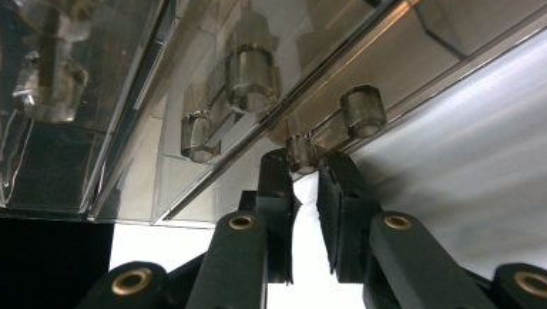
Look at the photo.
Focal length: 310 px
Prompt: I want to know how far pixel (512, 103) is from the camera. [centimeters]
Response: Around 7.0 cm.

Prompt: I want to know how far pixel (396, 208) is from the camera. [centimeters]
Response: Around 9.0 cm.

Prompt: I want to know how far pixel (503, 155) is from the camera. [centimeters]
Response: Around 7.0 cm.

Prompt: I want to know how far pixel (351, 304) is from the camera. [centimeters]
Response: Around 9.1 cm.

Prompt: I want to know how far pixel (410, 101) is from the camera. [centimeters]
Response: Around 8.6 cm.

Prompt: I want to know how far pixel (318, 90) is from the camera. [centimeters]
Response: Around 6.8 cm.

